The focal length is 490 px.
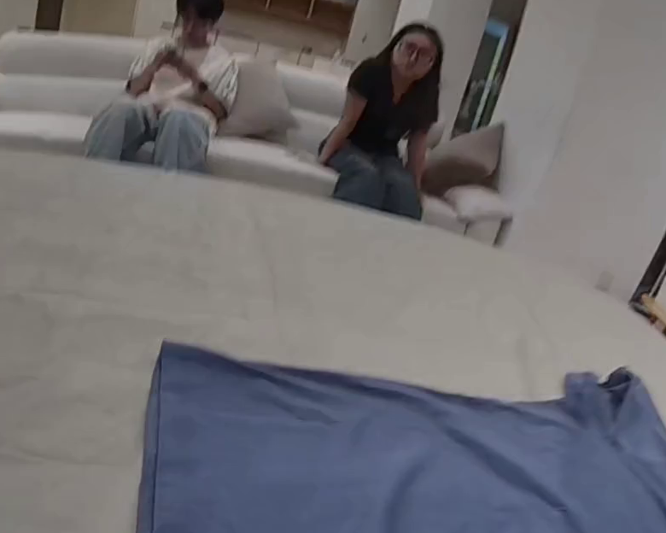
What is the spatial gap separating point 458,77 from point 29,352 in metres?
3.938

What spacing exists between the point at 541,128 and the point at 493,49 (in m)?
4.667

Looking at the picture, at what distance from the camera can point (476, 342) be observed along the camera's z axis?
0.601m

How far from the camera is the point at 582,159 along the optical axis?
1.902 metres

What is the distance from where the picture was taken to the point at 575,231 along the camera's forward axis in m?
2.042

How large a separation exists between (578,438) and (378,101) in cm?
170.2

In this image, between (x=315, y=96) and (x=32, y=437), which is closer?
(x=32, y=437)

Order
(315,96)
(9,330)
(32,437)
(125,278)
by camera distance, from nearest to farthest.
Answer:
(32,437)
(9,330)
(125,278)
(315,96)

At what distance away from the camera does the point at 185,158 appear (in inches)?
64.18

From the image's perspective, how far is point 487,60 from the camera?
5.832 m

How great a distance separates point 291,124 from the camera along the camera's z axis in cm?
227.0

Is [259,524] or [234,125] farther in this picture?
[234,125]

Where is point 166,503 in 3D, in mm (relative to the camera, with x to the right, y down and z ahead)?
(-93, 134, 240)

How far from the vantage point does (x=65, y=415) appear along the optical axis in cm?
27.7

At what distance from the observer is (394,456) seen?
348 millimetres

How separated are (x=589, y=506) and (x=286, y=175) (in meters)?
1.678

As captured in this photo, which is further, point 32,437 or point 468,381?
point 468,381

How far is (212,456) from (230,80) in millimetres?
2112

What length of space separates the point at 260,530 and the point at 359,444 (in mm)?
119

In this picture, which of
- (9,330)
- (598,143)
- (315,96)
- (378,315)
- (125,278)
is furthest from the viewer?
(315,96)

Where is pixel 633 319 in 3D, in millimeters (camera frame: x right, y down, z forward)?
(783, 84, 1130)

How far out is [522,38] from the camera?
2204 millimetres

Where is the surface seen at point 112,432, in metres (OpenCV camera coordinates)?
(-0.143, 0.105, 0.278)
